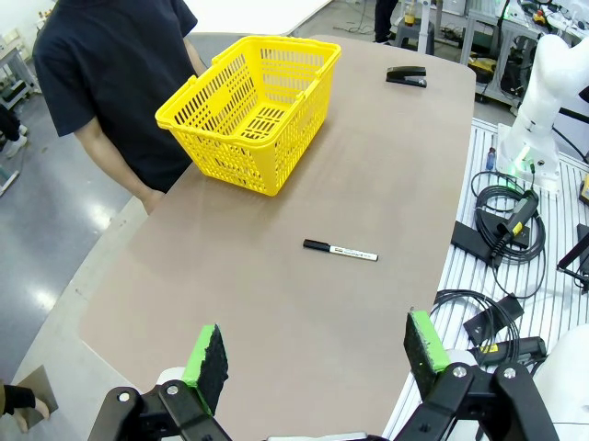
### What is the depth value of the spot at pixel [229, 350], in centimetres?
51.6cm.

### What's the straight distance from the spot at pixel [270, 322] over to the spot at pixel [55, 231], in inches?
83.5in.

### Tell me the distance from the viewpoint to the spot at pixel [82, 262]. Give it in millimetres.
1744mm.

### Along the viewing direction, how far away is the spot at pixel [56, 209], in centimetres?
202.4cm.

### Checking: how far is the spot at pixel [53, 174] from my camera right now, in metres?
2.269m.

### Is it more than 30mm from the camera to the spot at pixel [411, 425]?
Yes.

